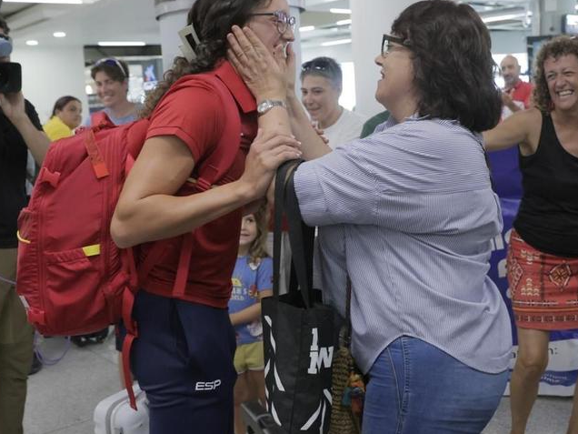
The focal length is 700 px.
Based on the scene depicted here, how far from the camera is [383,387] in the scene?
1342 mm

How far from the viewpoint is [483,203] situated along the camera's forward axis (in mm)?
1329

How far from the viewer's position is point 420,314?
1.31 metres

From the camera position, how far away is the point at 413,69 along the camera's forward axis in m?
1.38

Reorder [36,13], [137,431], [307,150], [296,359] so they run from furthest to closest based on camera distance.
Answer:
[36,13] > [137,431] > [307,150] > [296,359]

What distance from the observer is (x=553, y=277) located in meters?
2.66

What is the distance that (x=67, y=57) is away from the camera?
17454mm

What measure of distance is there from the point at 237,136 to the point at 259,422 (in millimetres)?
560

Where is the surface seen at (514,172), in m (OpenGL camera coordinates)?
(1.15, 0.23, -3.47)

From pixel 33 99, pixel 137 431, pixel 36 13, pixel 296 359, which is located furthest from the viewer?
pixel 33 99

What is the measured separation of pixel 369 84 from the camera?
24.8 feet

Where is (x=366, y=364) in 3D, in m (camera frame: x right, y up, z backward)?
(0.16, -0.29, -1.38)

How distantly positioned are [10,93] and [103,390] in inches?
82.6

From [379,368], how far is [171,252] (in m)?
0.49

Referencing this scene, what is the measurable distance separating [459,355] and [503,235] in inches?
93.7

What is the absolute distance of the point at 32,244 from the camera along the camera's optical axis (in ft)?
4.92

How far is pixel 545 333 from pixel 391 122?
62.5 inches

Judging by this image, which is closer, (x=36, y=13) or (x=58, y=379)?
(x=58, y=379)

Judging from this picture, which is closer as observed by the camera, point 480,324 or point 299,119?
point 480,324

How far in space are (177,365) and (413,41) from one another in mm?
824

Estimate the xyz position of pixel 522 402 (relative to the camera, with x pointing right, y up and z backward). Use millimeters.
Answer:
(953, -758, -2784)

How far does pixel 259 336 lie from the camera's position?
9.38 ft

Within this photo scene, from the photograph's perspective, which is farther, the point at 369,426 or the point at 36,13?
the point at 36,13
